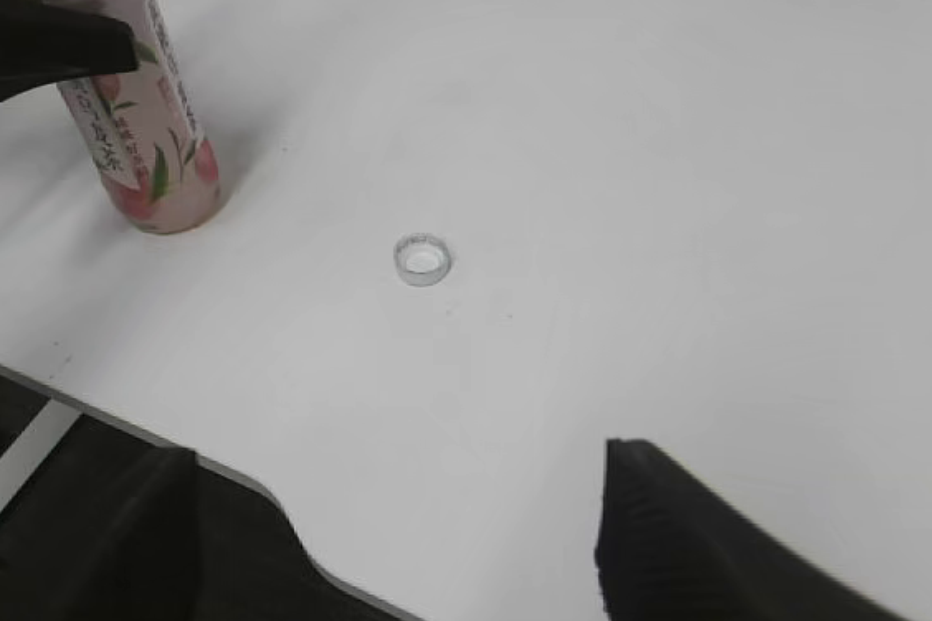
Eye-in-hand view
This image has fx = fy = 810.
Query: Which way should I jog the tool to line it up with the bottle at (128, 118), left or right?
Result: That's left.
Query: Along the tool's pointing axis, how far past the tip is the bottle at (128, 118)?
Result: Looks like 30.5 cm.
